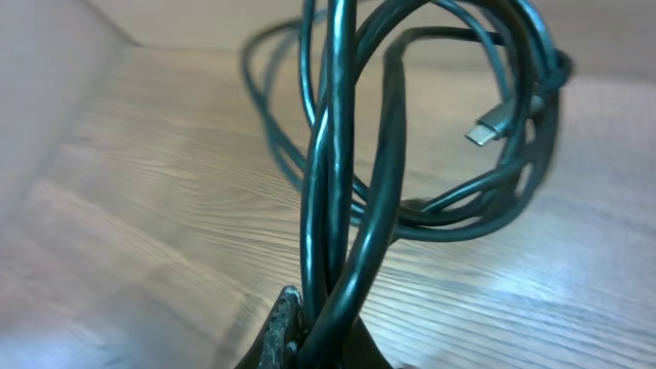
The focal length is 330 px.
is the point at (x=160, y=164) more distant from the lens than the point at (x=601, y=84)
Reply YES or NO.
Answer:
YES
is the point at (x=33, y=254) more distant from the lens than the point at (x=329, y=335)
Reply YES or NO.
Answer:
YES
is the point at (x=447, y=285) more distant from the lens than the point at (x=114, y=164)
Reply YES or NO.
Answer:
NO
